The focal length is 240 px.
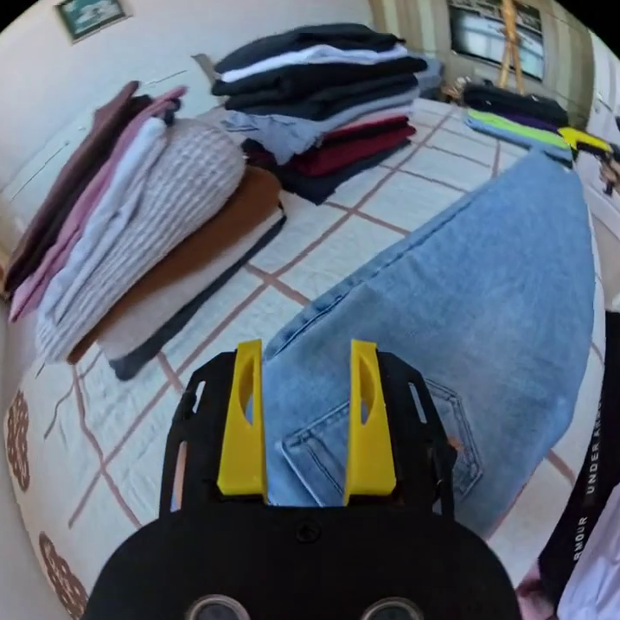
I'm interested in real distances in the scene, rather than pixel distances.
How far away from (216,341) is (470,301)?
1.338 ft

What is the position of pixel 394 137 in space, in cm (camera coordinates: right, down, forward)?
(23.9, -48.9, 57.4)

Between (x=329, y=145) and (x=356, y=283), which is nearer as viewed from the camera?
(x=356, y=283)

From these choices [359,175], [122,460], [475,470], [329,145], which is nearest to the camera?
[475,470]

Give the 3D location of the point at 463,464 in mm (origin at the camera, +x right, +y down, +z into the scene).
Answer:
(170, 160, 197)

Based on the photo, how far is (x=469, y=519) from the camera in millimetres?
158

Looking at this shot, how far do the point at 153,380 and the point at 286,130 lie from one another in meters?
0.532

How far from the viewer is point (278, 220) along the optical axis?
19.31 inches

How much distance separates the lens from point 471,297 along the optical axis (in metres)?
0.327

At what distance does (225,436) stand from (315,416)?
207 millimetres

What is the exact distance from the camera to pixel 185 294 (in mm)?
380

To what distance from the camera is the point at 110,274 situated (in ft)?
0.821

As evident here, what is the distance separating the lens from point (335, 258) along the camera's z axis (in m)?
0.434

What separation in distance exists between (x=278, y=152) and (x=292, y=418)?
18.72 inches

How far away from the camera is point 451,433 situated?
8.95 inches

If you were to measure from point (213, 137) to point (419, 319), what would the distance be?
382 millimetres

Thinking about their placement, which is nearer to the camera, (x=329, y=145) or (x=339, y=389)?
(x=339, y=389)

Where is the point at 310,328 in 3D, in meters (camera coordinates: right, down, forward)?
(0.000, 0.024, 0.319)

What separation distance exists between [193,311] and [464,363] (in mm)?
441

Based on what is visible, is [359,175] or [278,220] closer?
[278,220]

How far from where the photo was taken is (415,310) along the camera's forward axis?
0.315 meters

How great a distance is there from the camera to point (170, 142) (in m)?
0.260

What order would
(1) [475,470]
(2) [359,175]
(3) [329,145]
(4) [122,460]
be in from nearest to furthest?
(1) [475,470], (4) [122,460], (3) [329,145], (2) [359,175]
